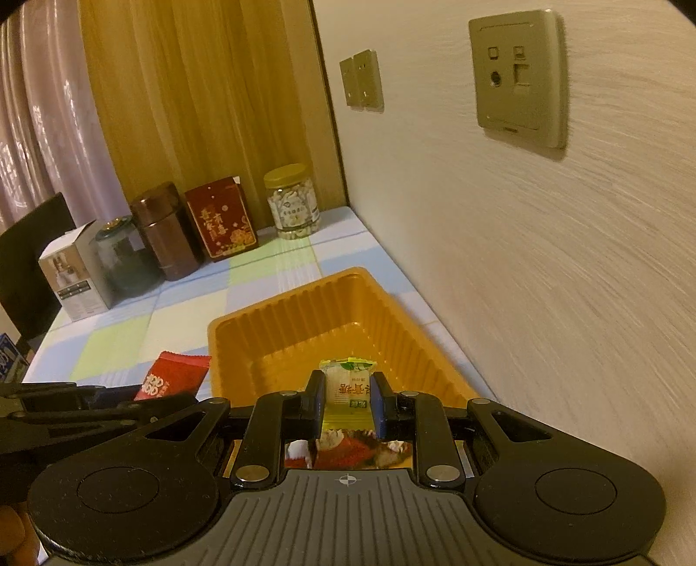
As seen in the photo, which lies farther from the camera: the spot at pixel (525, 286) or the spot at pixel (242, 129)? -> the spot at pixel (242, 129)
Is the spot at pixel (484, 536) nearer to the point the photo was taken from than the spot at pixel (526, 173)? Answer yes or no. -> yes
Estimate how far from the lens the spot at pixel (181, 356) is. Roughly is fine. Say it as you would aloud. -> eight inches
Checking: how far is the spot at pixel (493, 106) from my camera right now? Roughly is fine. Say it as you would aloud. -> seven inches
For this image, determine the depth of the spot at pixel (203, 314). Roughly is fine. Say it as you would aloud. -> twenty-one inches
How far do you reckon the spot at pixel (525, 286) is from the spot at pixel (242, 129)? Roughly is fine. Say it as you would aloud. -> twenty-five inches
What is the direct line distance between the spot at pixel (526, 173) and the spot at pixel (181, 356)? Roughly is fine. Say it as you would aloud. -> ten inches
